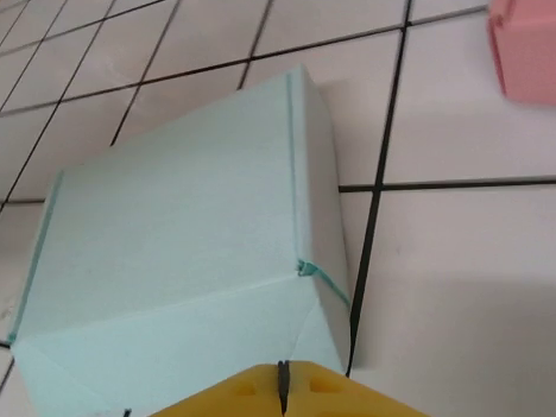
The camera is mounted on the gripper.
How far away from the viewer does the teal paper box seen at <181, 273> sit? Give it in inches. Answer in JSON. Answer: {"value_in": 7.0}
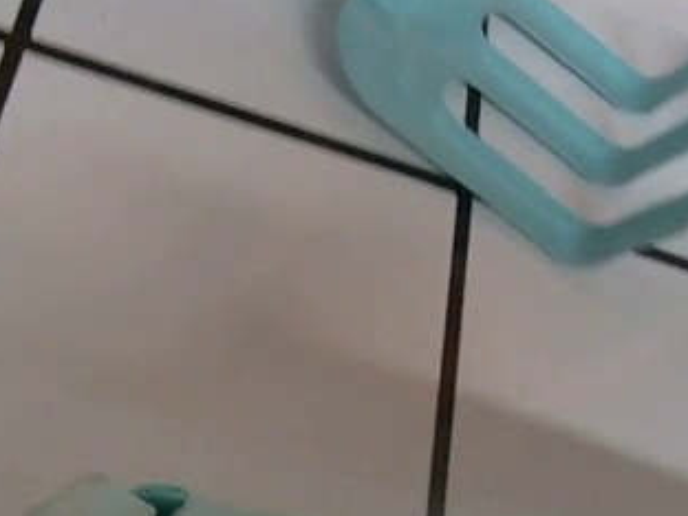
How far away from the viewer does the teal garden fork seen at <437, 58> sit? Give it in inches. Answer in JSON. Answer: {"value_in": 8.2}
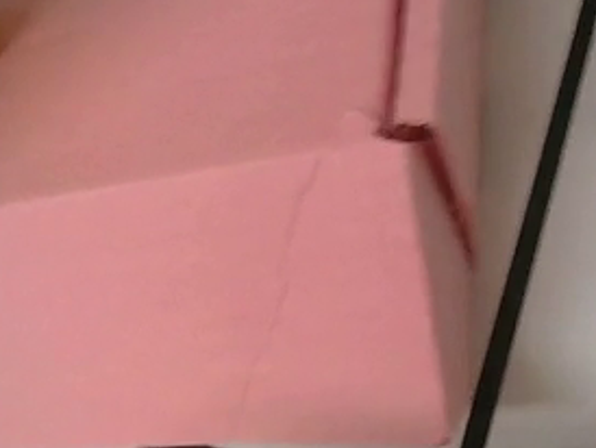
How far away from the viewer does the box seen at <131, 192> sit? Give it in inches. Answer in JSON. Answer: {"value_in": 4.6}
